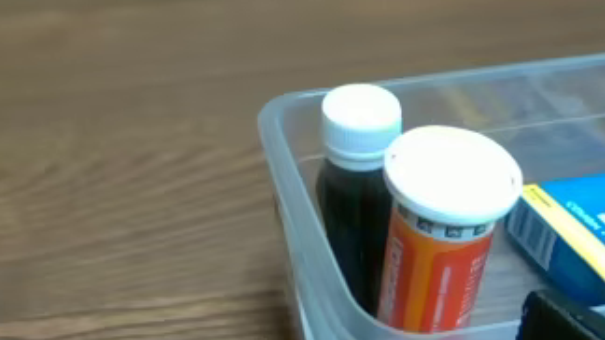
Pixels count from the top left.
[request] Please say distance from gripper finger tip until the white cap at pixel [363, 111]. (Unit: millimeters)
[reply] 139 mm
